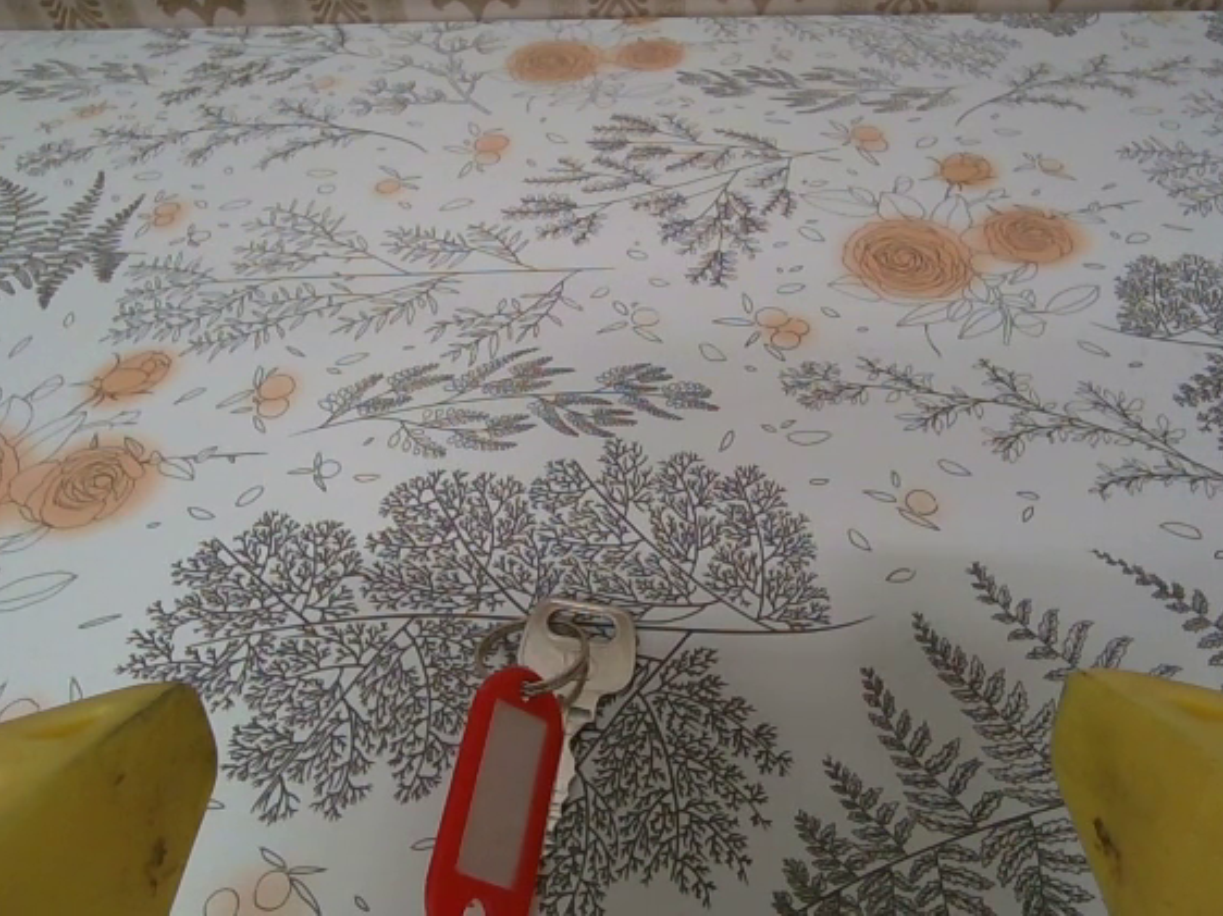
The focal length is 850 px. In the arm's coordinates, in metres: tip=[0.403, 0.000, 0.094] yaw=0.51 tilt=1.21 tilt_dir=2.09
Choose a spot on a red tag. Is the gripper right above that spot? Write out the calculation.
Red tag: pixel (482, 873)
Where the gripper would land: (651, 902)
Offset right in the picture ≈ -0.029 m
Offset up in the picture ≈ 0.003 m
Picture right, in the arm's axes = (cos(yaw), sin(yaw)) = (cos(0.51), sin(0.51)) = (0.873, 0.488)
Picture up, in the arm's axes = (-sin(yaw), cos(yaw)) = (-0.488, 0.873)
Move = offset right × picture right + offset up × picture up = -0.029 × (0.873, 0.488) + 0.003 × (-0.488, 0.873) = (-0.027, -0.012) m
Target = tip + move = (0.403, 0.000) + (-0.027, -0.012) = (0.376, -0.012) m
Distance to move = √((-0.027)² + (-0.012)²) = 0.030 m
Lined up (within 0.02 m)? 0.030 ≥ 0.02, so no
